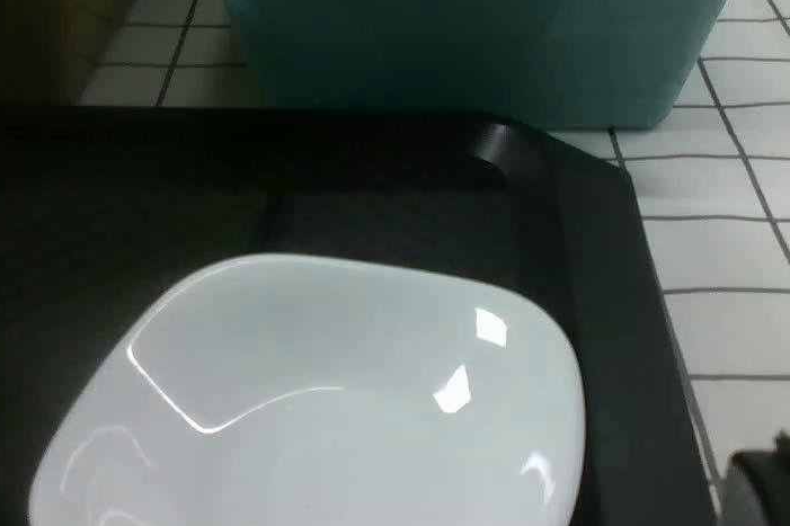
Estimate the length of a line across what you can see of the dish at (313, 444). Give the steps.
Real size ≈ 13.6 cm
Opposite edges: (46, 449), (584, 449)
Apparent size = 584 - 46 = 538 px
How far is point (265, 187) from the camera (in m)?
0.396
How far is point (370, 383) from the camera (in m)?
0.302
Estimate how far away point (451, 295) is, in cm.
29.7
